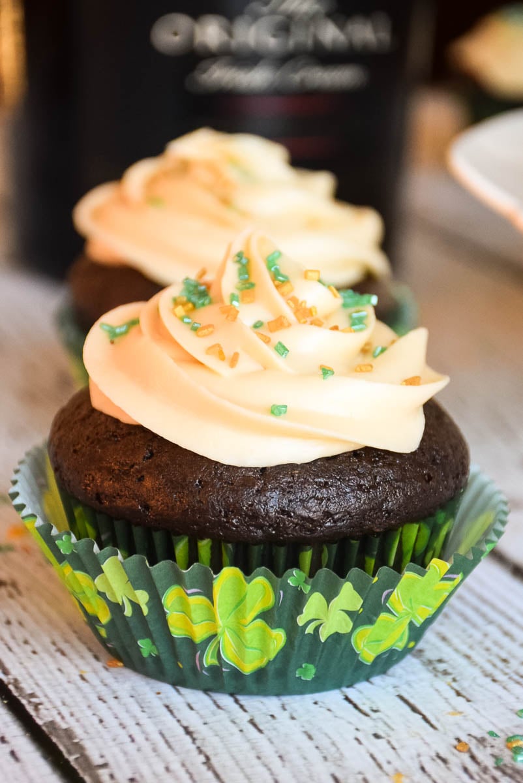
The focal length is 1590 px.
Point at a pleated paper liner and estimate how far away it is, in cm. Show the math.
Location: (254, 603)
Opposite edges: (70, 592), (438, 611)
Span in the image = √((438 − 70)² + (611 − 592)²) = 368 px
Real span ≈ 6.0 cm
Distance from the camera = focal length × real span / span in the image = 1590 × 6.0 / 368 = 25.9 cm
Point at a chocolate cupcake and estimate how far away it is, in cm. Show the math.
Location: (258, 483)
Opposite edges: (62, 408), (473, 565)
Span in the image = √((473 − 62)² + (565 − 408)²) = 440 px
Real span ≈ 7.2 cm
Distance from the camera = focal length × real span / span in the image = 1590 × 7.2 / 440 = 26.0 cm
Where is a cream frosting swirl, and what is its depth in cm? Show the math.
Location: (262, 367)
Opposite edges: (87, 348), (444, 385)
Span in the image = √((444 − 87)² + (385 − 348)²) = 359 px
Real span ≈ 6.0 cm
Distance from the camera = focal length × real span / span in the image = 1590 × 6.0 / 359 = 26.6 cm
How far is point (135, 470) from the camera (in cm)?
26.2
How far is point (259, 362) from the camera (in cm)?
26.5
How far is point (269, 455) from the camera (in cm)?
25.5
